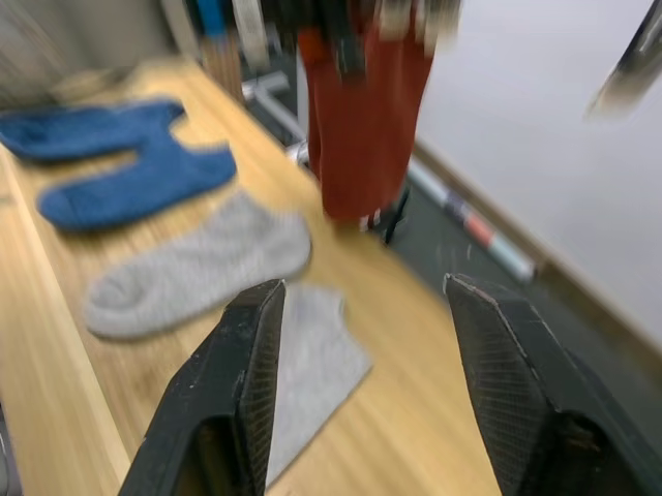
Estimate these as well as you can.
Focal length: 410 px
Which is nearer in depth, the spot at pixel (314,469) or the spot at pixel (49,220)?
The spot at pixel (314,469).
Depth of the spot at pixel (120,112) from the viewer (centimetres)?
47.8 centimetres.
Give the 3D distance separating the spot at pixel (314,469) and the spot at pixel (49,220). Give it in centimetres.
30.8 centimetres.
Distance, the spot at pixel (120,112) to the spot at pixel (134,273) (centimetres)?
25.4 centimetres.
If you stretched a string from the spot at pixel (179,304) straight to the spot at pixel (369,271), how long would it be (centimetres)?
15.7 centimetres.
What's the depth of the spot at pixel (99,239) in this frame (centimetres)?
35.3 centimetres.
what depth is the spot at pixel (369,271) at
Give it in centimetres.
34.9 centimetres.
